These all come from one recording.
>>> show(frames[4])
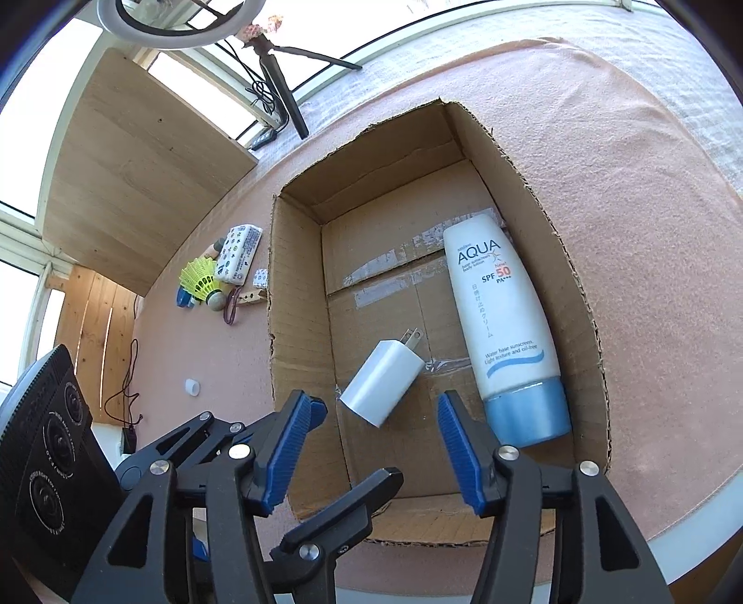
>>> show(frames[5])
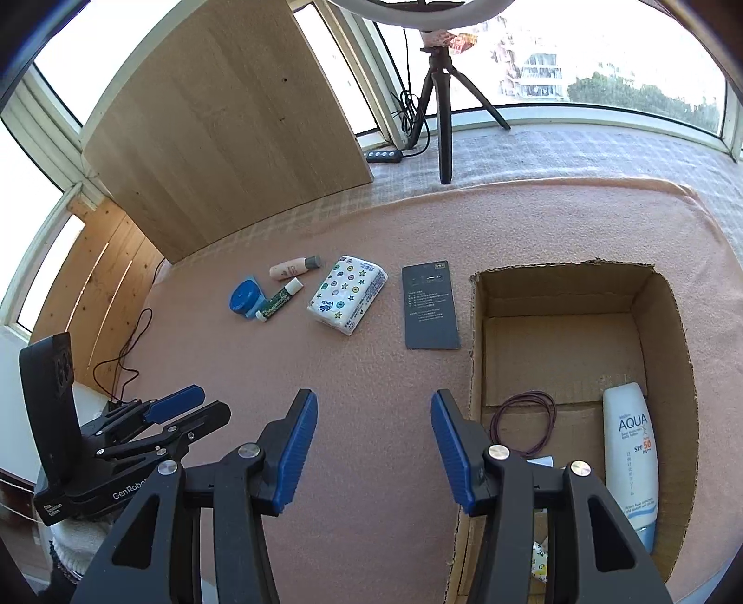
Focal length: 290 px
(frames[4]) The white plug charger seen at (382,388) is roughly 0.031 metres across.
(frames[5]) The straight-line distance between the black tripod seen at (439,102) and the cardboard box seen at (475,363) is 0.328 metres.
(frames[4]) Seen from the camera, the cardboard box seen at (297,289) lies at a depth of 0.214 metres.
